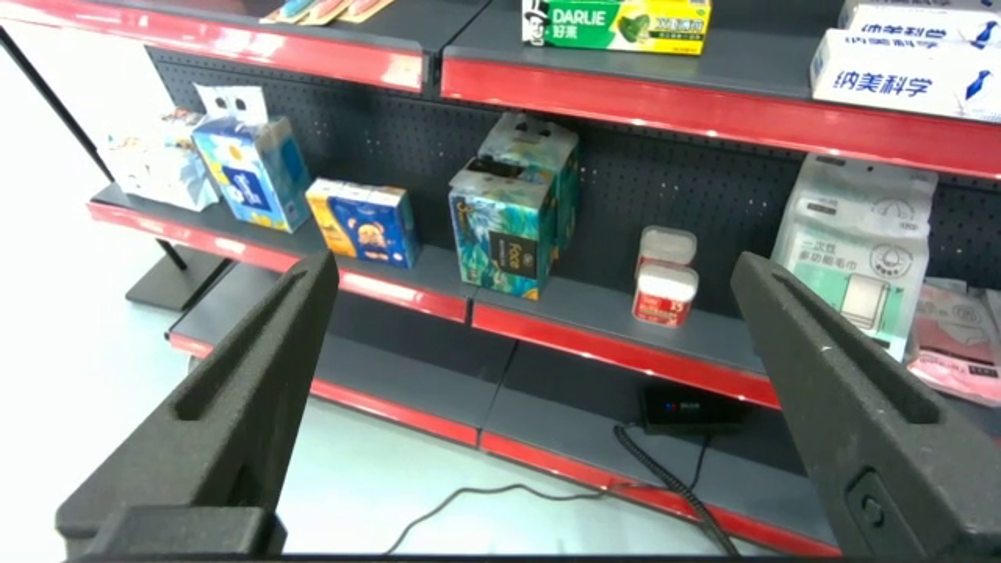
**Question:** Counting pixel columns from the left edge, does the teal box @ <252, 155> come after the middle column?
**Answer:** no

**Question:** Of the right or left border of the picture, which does the teal box @ <252, 155> sit nearer to?
**Answer:** left

**Question:** Which border of the frame, left or right, lies furthest from the white toothpaste box @ <909, 75>?
**Answer:** left

